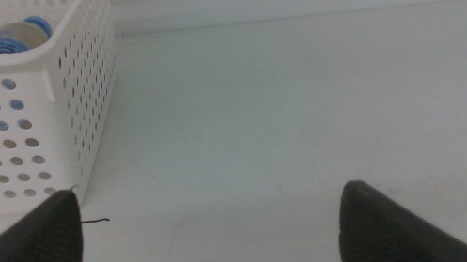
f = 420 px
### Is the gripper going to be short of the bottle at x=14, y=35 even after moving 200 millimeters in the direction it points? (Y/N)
Y.

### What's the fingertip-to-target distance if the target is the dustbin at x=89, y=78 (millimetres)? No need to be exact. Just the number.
270

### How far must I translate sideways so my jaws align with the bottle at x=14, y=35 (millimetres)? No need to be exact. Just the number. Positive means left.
+161

